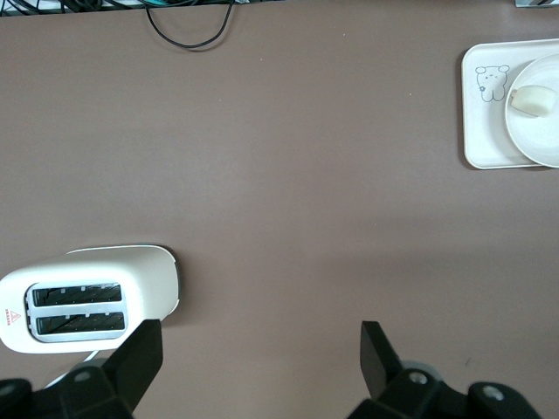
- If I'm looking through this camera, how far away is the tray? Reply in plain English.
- Estimated at 608mm.
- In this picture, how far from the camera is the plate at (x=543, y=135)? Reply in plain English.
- 608mm or so.
